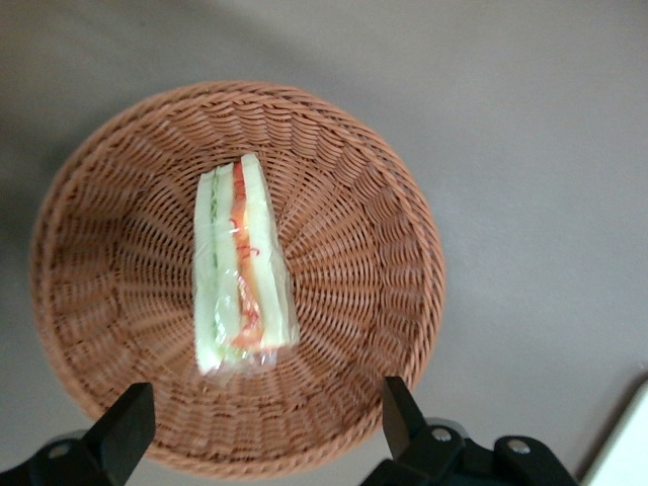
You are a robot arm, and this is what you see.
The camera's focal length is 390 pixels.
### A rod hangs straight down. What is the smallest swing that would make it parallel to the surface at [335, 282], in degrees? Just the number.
87

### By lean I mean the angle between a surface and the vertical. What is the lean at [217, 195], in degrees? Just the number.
40

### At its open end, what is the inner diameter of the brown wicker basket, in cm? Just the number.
27.3

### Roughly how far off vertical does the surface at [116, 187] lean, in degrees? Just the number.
28

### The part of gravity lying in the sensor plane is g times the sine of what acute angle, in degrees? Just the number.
8

